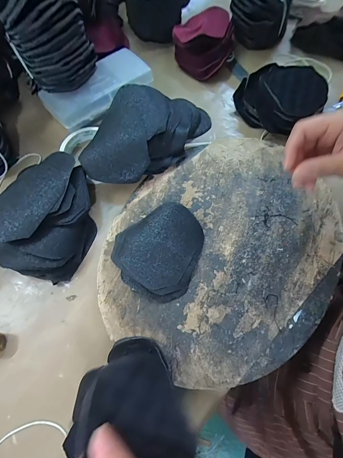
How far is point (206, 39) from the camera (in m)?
0.419
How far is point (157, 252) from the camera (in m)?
0.295
